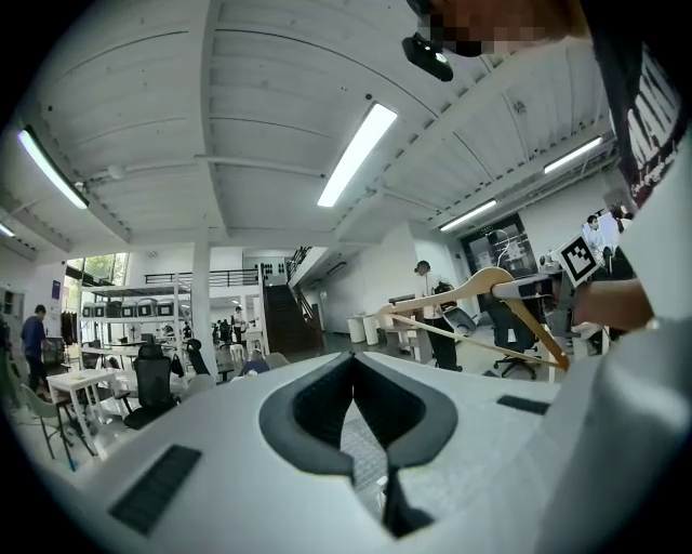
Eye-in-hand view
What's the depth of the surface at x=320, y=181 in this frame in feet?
6.2 feet
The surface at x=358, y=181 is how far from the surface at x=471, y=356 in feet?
11.1 feet
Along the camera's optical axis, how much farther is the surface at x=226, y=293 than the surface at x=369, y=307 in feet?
3.8 feet
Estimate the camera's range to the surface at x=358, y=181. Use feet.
6.6 feet
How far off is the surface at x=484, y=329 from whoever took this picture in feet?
10.6 feet
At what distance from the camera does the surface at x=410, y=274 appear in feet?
10.4 feet
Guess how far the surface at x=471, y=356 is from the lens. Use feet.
7.4 feet
